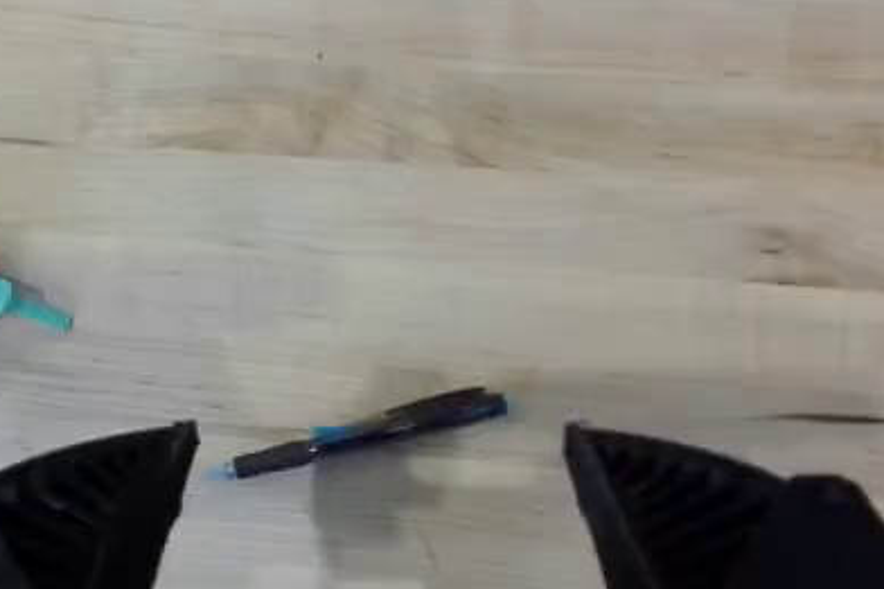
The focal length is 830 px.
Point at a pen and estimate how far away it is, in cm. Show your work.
Pixel: (470, 405)
Edges: (209, 470), (500, 397)
Size in pixels = √((500 − 209)² + (470 − 397)²) = 300 px
Physical size ≈ 14.1 cm
Distance from the camera = focal length × physical size ÷ size in pixels = 830 × 14.1 ÷ 300 = 39.0 cm
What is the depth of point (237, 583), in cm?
38.7
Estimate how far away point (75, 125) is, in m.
0.41
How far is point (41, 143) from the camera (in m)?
0.41
